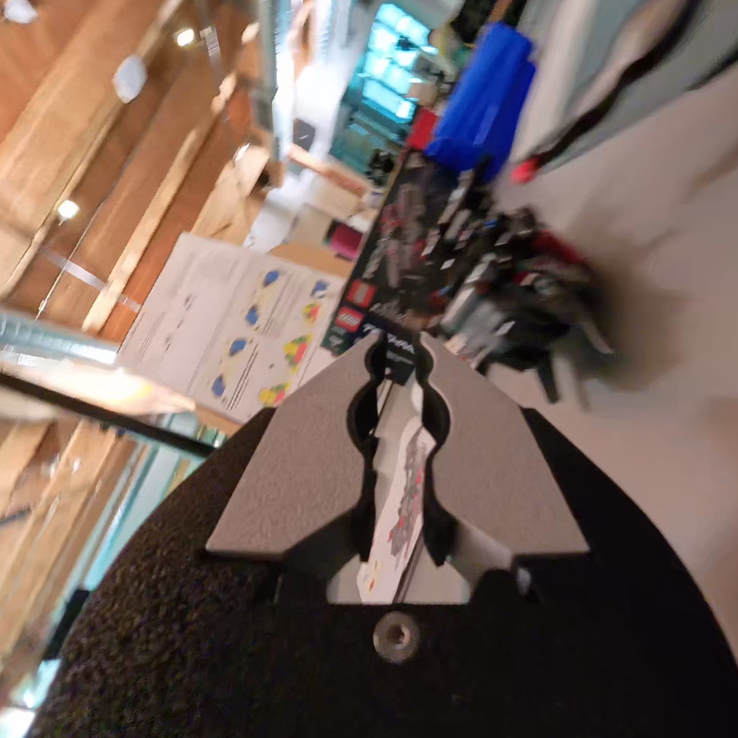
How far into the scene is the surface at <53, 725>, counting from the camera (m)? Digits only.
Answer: 0.048
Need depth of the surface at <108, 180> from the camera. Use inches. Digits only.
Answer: 165.8
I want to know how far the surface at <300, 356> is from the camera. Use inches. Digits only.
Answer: 24.9
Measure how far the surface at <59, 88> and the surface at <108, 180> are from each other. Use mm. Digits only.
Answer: 1173
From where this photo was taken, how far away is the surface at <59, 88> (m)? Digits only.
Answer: 3.108
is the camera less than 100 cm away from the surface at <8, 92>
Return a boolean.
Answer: false
